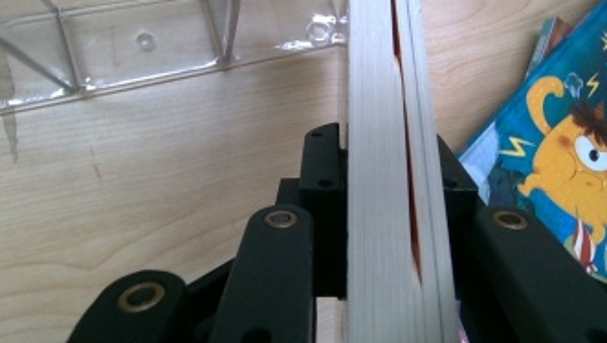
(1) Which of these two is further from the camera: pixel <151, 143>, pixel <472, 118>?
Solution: pixel <472, 118>
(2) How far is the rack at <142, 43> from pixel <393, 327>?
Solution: 21.5 centimeters
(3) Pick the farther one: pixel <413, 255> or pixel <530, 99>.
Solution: pixel <530, 99>
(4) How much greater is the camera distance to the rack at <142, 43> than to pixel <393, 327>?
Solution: 16.0 centimeters
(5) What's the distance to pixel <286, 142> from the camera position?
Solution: 24.4 centimeters
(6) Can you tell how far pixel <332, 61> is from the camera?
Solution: 25.0 centimeters
